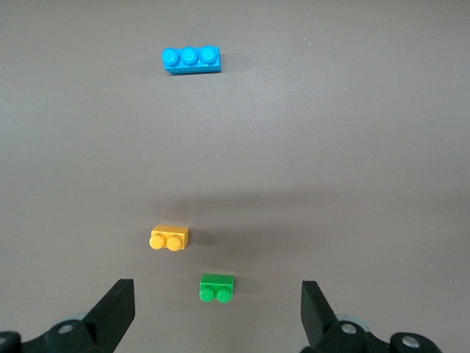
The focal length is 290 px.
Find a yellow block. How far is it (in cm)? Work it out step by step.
Pixel: (170, 237)
Opposite edges: (150, 236), (187, 240)
Size in pixels = √((187 - 150)² + (240 - 236)²) = 37 px
Real size ≈ 6.7 cm
Distance = focal length × real size / size in pixels = 290 × 6.7 / 37 = 52.5 cm
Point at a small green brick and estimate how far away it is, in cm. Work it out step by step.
Pixel: (214, 286)
Opposite edges: (199, 287), (232, 289)
Size in pixels = √((232 - 199)² + (289 - 287)²) = 33 px
Real size ≈ 6.2 cm
Distance = focal length × real size / size in pixels = 290 × 6.2 / 33 = 54.5 cm
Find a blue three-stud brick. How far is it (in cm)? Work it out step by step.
Pixel: (188, 60)
Opposite edges: (163, 61), (220, 58)
Size in pixels = √((220 - 163)² + (61 - 58)²) = 57 px
Real size ≈ 9.2 cm
Distance = focal length × real size / size in pixels = 290 × 9.2 / 57 = 46.8 cm
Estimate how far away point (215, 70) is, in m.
0.505
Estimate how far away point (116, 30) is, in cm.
50.4
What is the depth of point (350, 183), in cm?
53.4
